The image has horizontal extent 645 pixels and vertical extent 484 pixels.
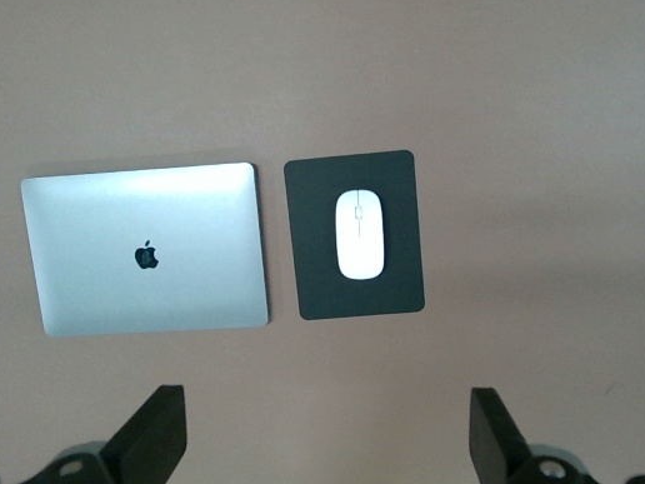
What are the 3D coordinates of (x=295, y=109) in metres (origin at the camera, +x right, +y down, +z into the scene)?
(-0.033, -0.165, 0.601)

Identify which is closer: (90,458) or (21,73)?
(90,458)

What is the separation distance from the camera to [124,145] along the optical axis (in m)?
0.629

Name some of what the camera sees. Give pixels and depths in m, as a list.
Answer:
- mouse (360, 235): 0.613 m

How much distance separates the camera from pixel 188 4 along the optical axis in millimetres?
593

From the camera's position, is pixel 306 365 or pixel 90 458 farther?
pixel 306 365

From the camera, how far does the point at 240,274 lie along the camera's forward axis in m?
0.632

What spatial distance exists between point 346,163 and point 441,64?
16.7 centimetres

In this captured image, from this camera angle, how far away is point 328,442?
0.669 meters

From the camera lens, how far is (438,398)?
64.5 cm

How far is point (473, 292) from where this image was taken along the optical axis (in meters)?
0.617

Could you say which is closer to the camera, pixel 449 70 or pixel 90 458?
pixel 90 458

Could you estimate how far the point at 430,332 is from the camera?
0.631 meters

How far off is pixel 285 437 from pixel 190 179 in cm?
36.8

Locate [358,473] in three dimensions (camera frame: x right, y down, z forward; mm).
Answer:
(50, 319, 673)

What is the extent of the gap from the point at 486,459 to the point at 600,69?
0.583 metres

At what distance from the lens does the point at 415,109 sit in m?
0.587

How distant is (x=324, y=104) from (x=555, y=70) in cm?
28.6
